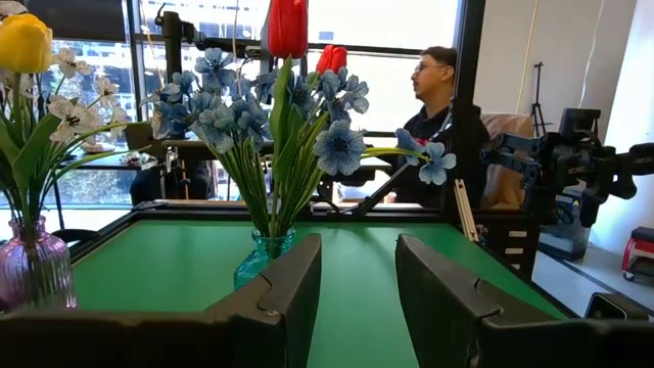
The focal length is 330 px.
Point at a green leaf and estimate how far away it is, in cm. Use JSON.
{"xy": [24, 164], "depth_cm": 30.3}
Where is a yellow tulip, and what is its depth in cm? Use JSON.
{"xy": [26, 35], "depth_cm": 26.5}
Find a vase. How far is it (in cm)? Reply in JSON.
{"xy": [35, 260], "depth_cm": 32.8}
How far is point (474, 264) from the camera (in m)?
0.60
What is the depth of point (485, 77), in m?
3.30
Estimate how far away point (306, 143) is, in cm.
31.8
